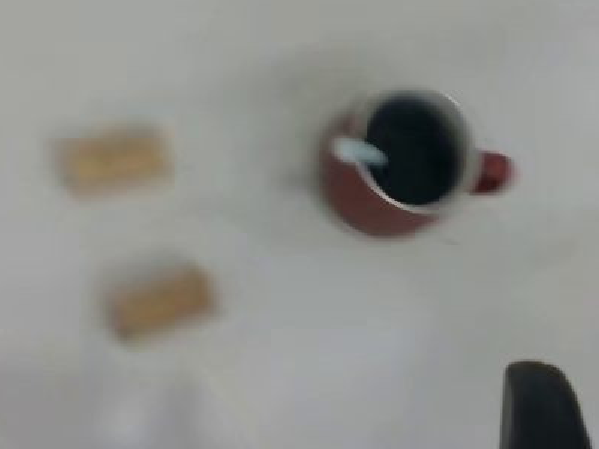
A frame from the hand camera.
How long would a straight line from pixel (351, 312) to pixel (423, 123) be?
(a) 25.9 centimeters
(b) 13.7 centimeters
b

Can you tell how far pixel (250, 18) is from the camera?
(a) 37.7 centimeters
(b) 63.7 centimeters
b

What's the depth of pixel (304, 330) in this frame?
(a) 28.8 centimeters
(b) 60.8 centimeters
b

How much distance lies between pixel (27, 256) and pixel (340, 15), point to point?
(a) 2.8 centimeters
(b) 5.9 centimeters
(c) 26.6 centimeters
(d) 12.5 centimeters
c

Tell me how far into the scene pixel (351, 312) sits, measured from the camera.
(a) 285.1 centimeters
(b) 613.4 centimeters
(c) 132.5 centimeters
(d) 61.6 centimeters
d

